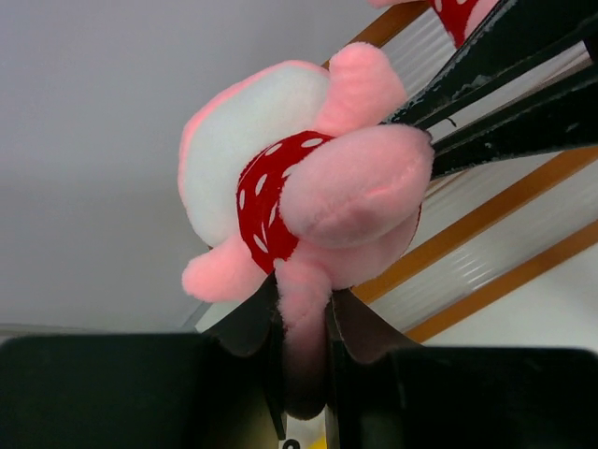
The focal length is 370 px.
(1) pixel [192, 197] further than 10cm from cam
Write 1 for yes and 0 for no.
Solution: 1
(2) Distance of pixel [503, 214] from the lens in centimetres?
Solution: Pixel [503, 214] has a depth from the camera of 32.3cm.
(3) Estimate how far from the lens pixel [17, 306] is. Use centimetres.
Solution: Pixel [17, 306] sits 45.2cm from the camera.
